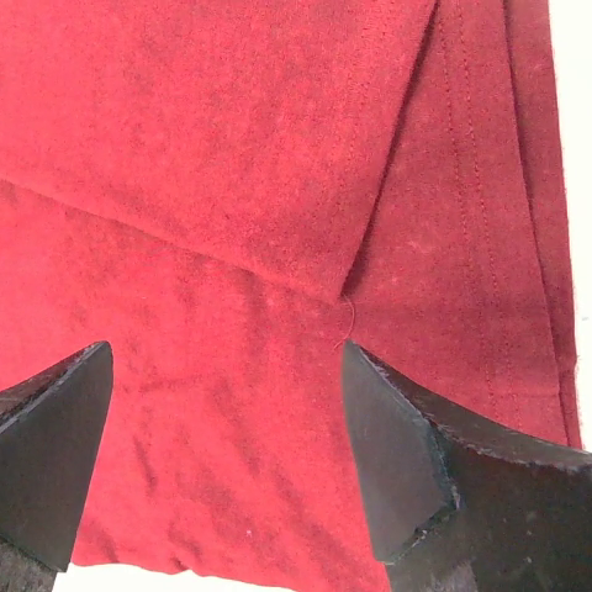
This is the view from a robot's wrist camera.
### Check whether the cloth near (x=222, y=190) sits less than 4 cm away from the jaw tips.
No

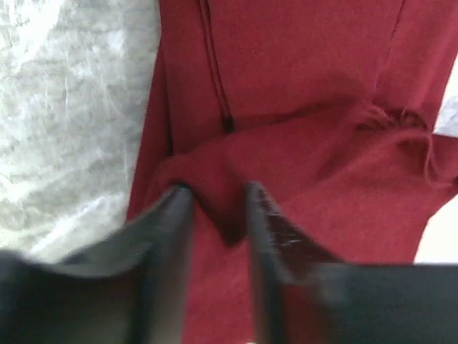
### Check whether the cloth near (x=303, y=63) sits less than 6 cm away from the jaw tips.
No

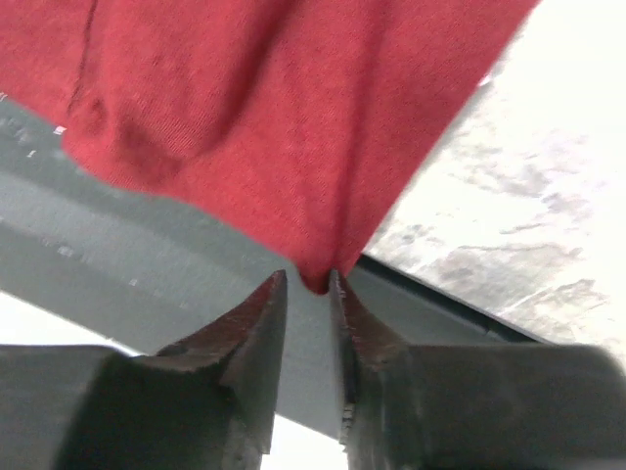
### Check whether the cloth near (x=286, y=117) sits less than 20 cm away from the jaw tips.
Yes

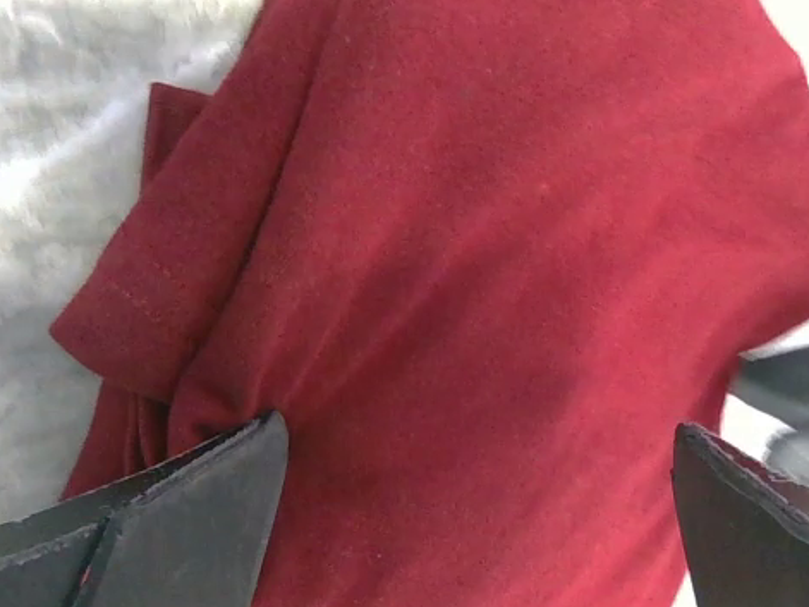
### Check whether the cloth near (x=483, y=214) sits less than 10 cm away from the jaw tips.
Yes

